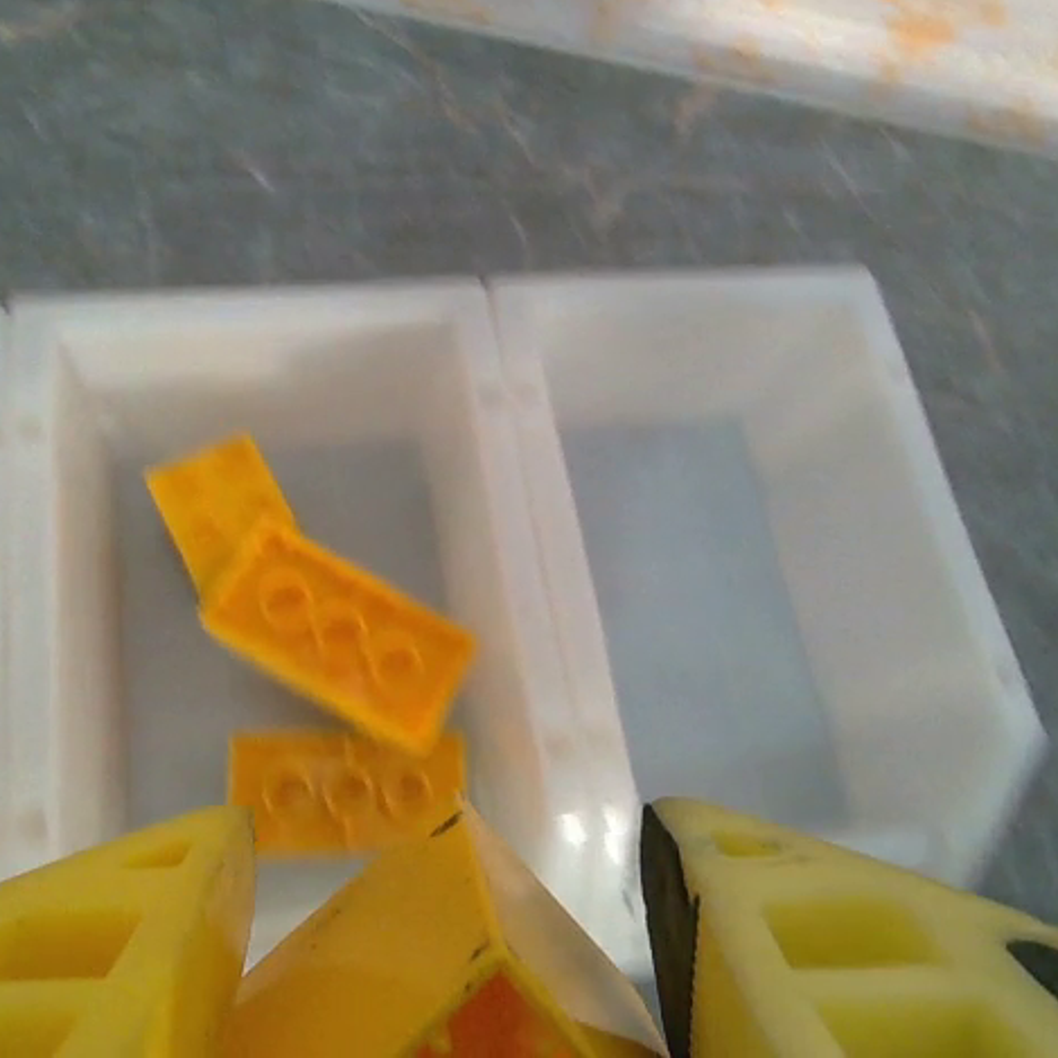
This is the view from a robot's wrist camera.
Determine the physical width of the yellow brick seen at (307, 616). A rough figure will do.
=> 3 centimetres.
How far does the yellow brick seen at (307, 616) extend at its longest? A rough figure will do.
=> 6 centimetres.
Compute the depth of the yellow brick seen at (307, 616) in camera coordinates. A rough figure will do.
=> 22 centimetres.
